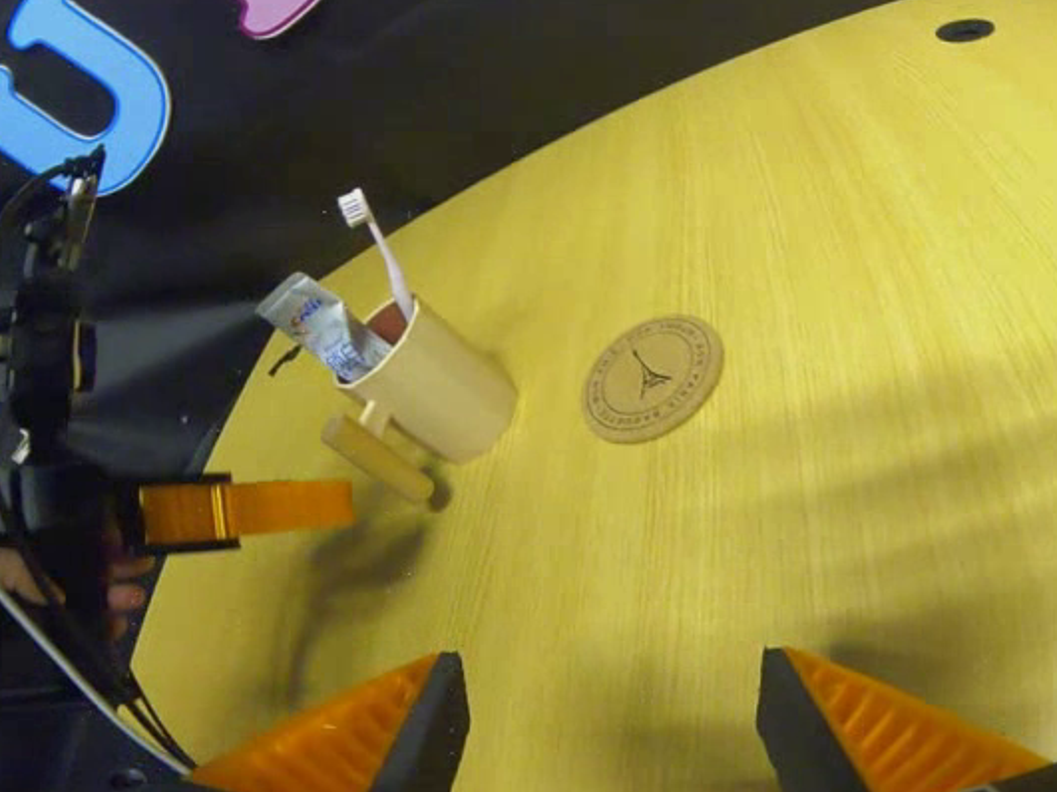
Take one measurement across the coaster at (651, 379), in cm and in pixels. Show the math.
Actual size ≈ 9.4 cm
Opposite edges: (587, 424), (716, 333)
Size in the image = √((716 - 587)² + (424 - 333)²) = 158 px
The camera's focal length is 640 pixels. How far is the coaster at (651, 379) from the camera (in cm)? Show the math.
Distance = focal length × actual size / size in the image = 640 × 9.4 / 158 = 38.1 cm
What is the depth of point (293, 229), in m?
0.78
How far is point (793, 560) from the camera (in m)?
0.24
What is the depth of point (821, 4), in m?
0.52
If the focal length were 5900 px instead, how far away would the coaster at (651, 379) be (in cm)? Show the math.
Distance = focal length × actual size / size in the image = 5900 × 9.4 / 158 = 351.0 cm
